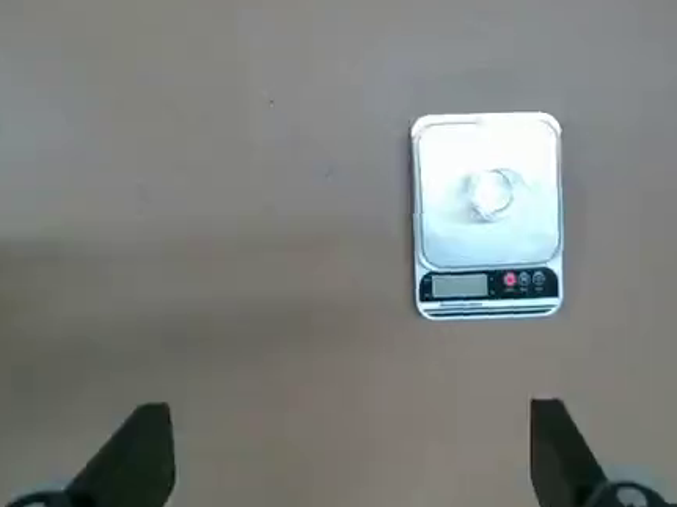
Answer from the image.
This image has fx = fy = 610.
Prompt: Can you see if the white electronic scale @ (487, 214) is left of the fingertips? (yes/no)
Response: no

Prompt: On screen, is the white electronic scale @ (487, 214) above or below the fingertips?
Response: above

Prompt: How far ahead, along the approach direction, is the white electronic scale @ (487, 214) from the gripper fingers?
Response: about 0.434 metres

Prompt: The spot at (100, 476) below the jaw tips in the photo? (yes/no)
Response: yes

